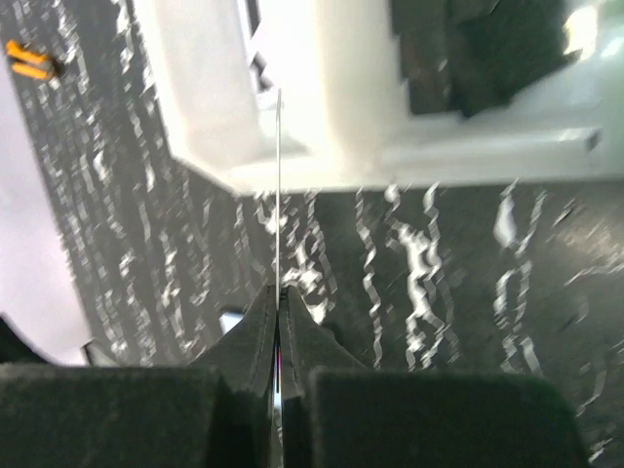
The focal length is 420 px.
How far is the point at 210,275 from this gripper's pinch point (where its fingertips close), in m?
0.312

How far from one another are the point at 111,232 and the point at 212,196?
267mm

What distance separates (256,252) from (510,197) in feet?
0.719

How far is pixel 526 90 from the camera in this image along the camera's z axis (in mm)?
201

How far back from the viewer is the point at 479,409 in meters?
0.031

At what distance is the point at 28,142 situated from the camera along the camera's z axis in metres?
0.698

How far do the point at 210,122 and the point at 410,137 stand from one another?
0.140 metres

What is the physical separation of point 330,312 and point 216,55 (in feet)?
0.697

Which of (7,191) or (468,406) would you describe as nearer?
(468,406)

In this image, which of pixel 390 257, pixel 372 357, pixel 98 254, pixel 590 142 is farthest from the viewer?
pixel 98 254

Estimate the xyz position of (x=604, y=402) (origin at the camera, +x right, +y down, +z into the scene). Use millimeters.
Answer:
(153, 89, 230)

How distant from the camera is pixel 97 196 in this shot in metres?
0.572

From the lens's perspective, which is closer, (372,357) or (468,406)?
(468,406)

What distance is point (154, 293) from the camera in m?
0.551

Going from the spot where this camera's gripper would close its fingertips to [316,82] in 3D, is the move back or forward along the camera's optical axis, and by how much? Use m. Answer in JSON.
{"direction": "forward", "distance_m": 0.046}

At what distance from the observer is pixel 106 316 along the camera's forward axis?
0.706 m

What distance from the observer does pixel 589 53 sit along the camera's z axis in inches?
7.21

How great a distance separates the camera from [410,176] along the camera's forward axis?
219 millimetres

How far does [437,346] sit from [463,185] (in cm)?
11.2

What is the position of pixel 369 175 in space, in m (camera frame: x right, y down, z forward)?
(0.030, -0.031, 0.230)

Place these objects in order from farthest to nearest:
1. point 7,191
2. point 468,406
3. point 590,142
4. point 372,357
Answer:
point 7,191 > point 372,357 > point 590,142 > point 468,406

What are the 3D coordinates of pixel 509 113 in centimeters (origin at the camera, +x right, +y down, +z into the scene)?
(9.3, -5.7, 20.7)

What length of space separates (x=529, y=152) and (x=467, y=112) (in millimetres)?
50

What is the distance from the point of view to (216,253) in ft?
1.389

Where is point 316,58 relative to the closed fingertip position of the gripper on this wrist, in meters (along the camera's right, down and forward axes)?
(0.020, -0.098, 0.043)

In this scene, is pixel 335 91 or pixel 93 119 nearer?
pixel 335 91

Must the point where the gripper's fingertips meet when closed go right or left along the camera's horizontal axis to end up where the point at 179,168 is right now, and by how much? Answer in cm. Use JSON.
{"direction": "left", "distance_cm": 11.5}
